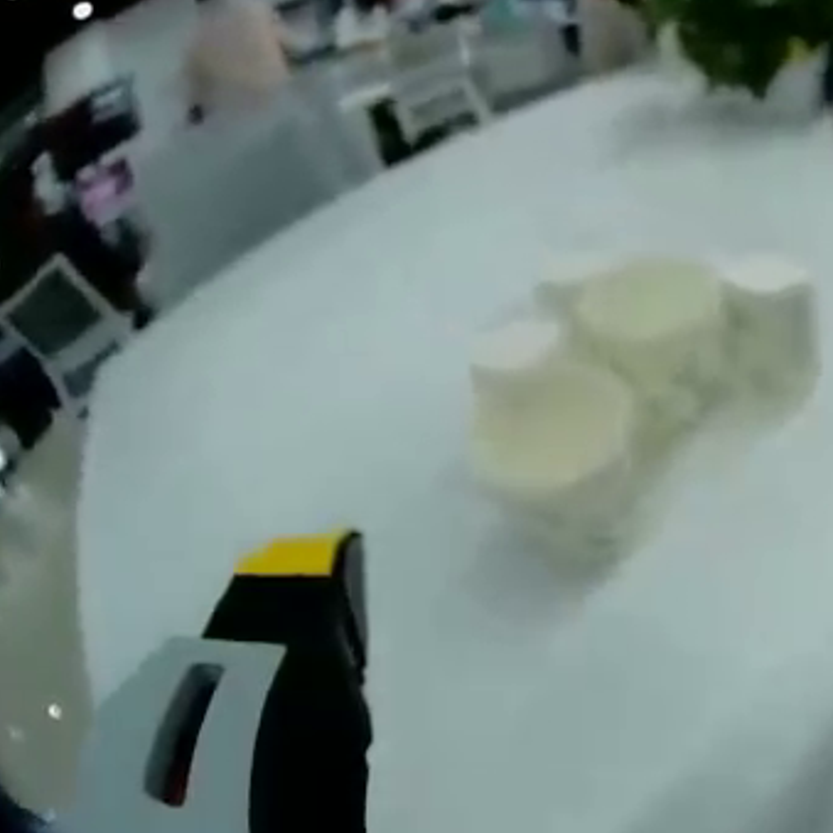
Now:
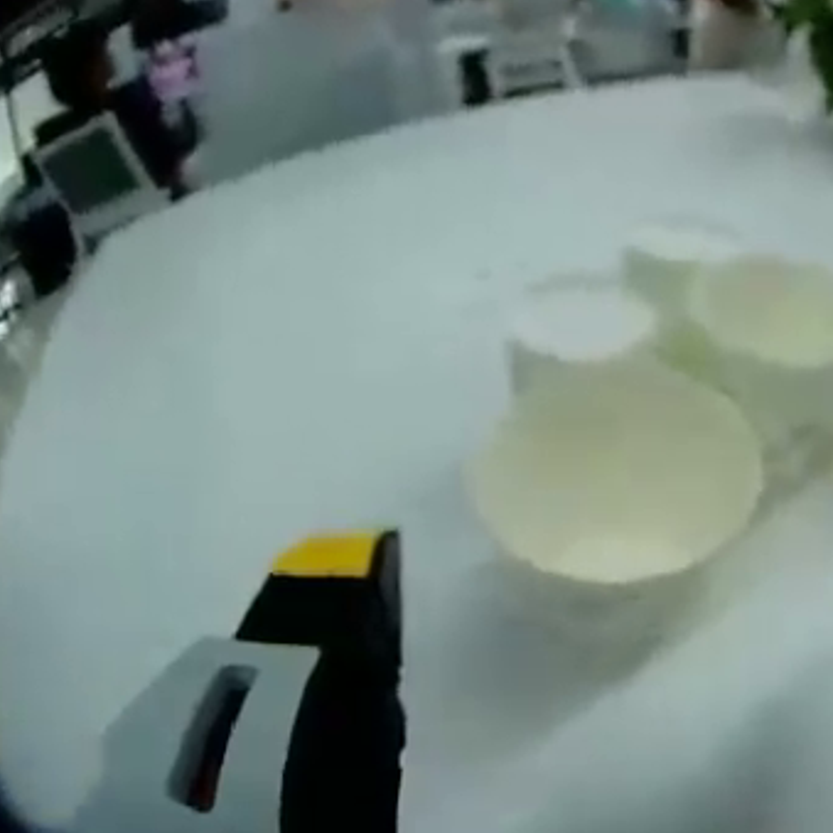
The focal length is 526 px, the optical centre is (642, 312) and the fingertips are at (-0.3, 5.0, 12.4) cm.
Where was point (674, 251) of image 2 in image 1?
[573, 273]
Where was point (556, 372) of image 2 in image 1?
[503, 379]
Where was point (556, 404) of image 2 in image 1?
[506, 401]
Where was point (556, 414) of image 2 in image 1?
[507, 407]
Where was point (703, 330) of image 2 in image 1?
[592, 329]
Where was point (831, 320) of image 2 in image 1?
[686, 296]
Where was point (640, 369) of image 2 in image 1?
[552, 368]
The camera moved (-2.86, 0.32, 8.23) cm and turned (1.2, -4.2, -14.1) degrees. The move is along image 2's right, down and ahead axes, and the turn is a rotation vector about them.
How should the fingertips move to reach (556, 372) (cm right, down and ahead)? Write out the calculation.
Same point in image 1: (503, 379)
Lens distortion: too large to triangulate
Depth by eye ≈ 15.9 cm
Right of the camera = (x - centre x) * depth / focal length = (556 - 642) * 15.9 / 526 = -2.6 cm
Down from the camera = (y - centre y) * depth / focal length = (372 - 312) * 15.9 / 526 = 1.8 cm
From the fingertips = (right, down, depth) - fingertips = (-2.6, 1.8, 15.9) - (-0.3, 5.0, 12.4) = (-2.3, -3.2, 3.5) cm
Would closing now pinch that exact spot? no
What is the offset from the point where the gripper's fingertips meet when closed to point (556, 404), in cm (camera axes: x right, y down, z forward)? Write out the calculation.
Same point in image 1: (506, 401)
Lens distortion: too large to triangulate
Depth by eye ≈ 14.9 cm
Right of the camera = (x - centre x) * depth / focal length = (556 - 642) * 14.9 / 526 = -2.4 cm
Down from the camera = (y - centre y) * depth / focal length = (404 - 312) * 14.9 / 526 = 2.6 cm
From the fingertips = (right, down, depth) - fingertips = (-2.4, 2.6, 14.9) - (-0.3, 5.0, 12.4) = (-2.1, -2.4, 2.5) cm
Would closing now pinch that exact spot? no
